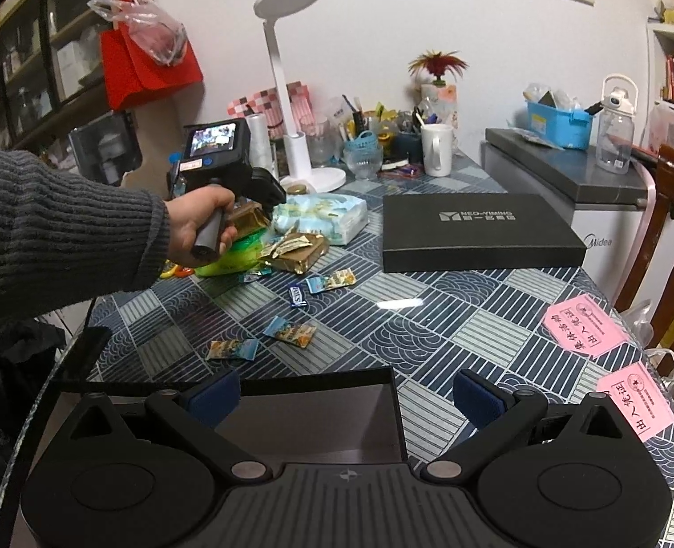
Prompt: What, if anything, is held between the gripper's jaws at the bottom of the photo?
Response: The gripper isn't holding anything between its jaws.

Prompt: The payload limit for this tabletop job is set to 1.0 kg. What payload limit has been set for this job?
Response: The payload limit is 1.0 kg.

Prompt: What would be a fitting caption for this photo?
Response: A hand in a grey knit sleeve holds a handheld device over a cluttered table with a patterned cloth.

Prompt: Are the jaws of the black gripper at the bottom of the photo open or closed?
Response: The gripper's jaws are open.

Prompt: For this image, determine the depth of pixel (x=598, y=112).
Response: around 683 mm

